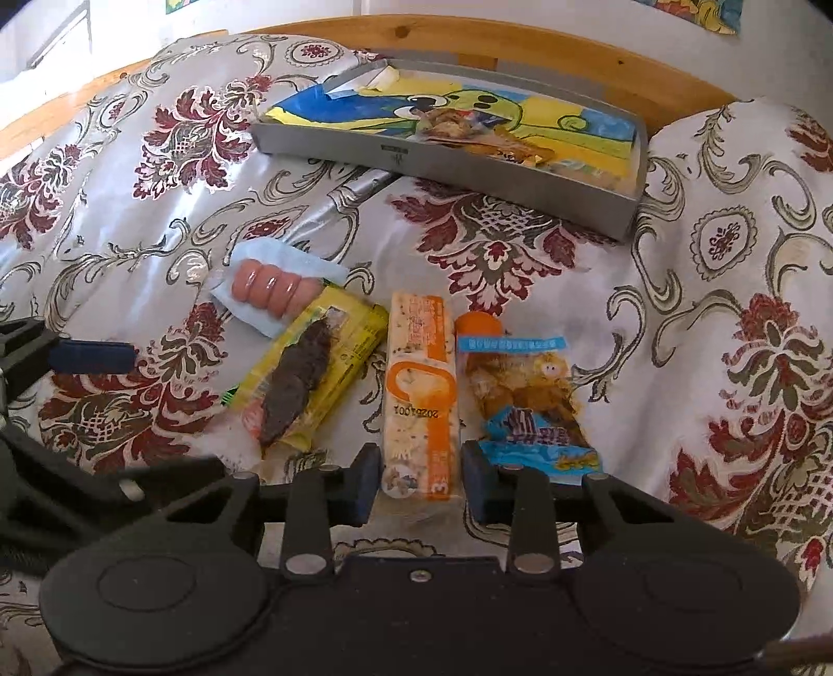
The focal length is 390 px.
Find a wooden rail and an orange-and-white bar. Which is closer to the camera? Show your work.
Wooden rail: at (572, 47), depth ≈ 33.0 cm
Orange-and-white bar: at (421, 385), depth ≈ 15.2 cm
Depths: 15.2 < 33.0
Closer to the camera: orange-and-white bar
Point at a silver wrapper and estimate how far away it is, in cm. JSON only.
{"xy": [360, 189], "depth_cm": 28.8}
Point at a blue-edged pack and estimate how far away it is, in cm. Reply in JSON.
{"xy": [530, 400], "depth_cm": 19.3}
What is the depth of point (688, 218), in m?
0.24
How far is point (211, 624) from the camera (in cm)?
3.8
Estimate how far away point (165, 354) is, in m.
0.24
